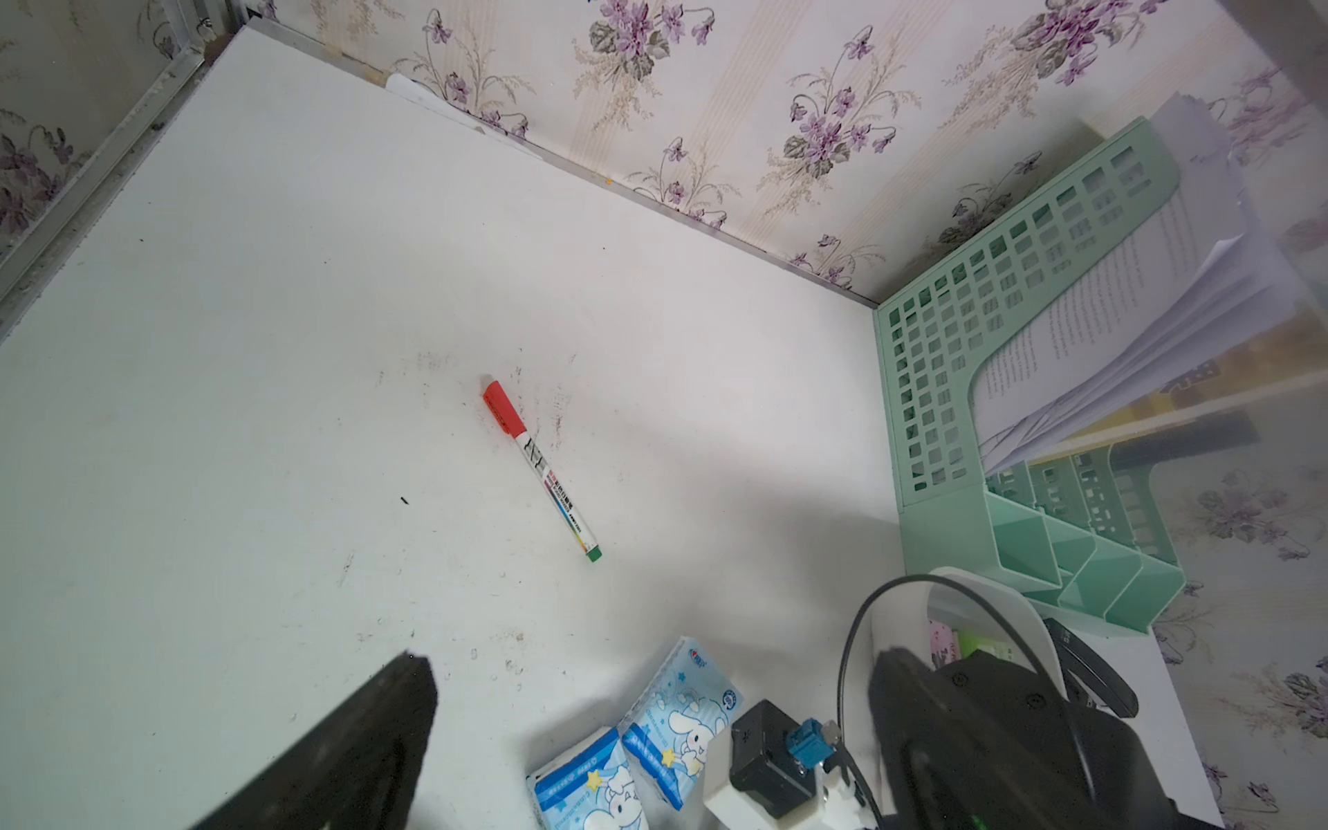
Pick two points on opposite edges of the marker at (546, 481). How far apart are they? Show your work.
True span ≈ 14.1 cm
Endpoints: (488, 386), (595, 560)
Apparent span = √((595 − 488)² + (560 − 386)²) = 204 px
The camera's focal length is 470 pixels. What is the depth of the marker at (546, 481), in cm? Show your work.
Depth = focal length × true span ÷ apparent span = 470 × 14.1 ÷ 204 = 32.5 cm
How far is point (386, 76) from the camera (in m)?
0.44
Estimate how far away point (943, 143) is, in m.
0.48
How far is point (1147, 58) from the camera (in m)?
0.41
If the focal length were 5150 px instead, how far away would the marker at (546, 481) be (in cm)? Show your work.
Depth = focal length × true span ÷ apparent span = 5150 × 14.1 ÷ 204 = 356.0 cm
